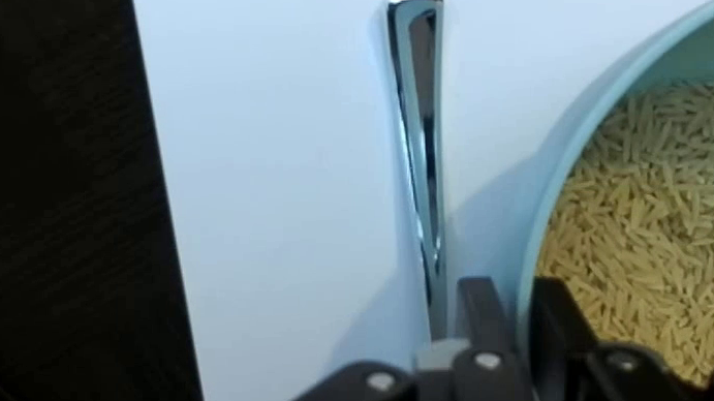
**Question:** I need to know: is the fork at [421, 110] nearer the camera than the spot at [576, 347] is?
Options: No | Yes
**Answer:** No

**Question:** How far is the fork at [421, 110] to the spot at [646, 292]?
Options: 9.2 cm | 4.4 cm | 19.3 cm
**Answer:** 9.2 cm

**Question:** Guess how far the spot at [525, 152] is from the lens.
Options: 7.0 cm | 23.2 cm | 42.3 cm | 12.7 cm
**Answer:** 23.2 cm

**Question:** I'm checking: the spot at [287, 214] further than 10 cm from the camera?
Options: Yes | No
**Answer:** Yes

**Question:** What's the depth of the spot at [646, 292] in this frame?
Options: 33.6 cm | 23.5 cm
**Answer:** 23.5 cm

